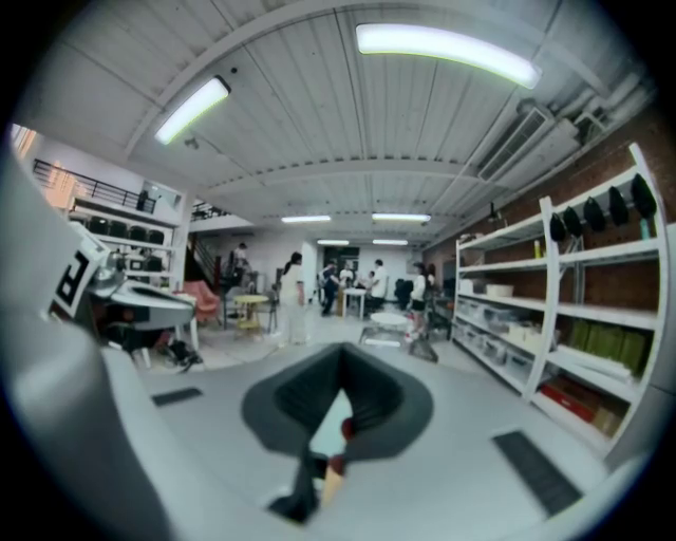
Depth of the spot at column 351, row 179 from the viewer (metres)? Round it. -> I'd estimate 2.65 metres.
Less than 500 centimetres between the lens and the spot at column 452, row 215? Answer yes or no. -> yes
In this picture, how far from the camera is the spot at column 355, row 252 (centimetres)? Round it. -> It's 616 centimetres away.
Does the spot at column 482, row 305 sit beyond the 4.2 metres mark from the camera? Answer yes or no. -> no
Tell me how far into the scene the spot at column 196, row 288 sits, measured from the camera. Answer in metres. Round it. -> Approximately 2.75 metres.
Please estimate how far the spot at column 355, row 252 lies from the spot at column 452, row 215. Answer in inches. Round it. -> Just about 142 inches.
